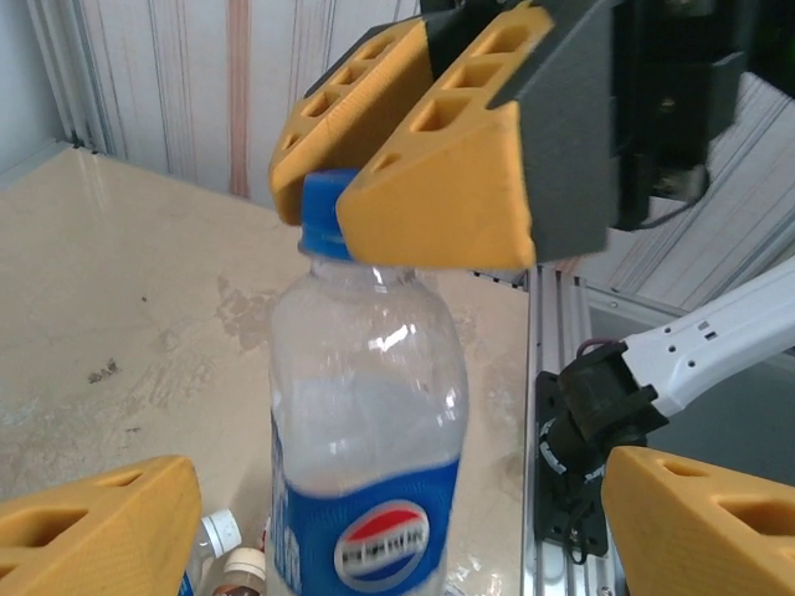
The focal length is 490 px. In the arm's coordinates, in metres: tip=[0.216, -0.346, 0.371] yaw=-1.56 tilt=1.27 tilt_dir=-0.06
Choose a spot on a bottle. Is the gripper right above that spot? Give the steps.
Bottle: at (370, 400)
Where the gripper would land: (367, 534)
Error right in the picture ≈ -0.005 m
Error up in the picture ≈ 0.020 m
Picture right, in the arm's axes = (cos(yaw), sin(yaw)) = (cos(-1.56), sin(-1.56)) = (0.011, -1.000)
Picture up, in the arm's axes = (-sin(yaw), cos(yaw)) = (1.000, 0.011)
Move = error right * picture right + error up * picture up = -0.005 * (0.011, -1.000) + 0.020 * (1.000, 0.011) = (0.020, 0.005) m
New position = tip + move = (0.216, -0.346) + (0.020, 0.005) = (0.236, -0.341) m
Distance to move = sqrt(0.020^2 + 0.005^2) = 0.021 m
Lined up (within 0.02 m)? 0.021 >= 0.02, so no
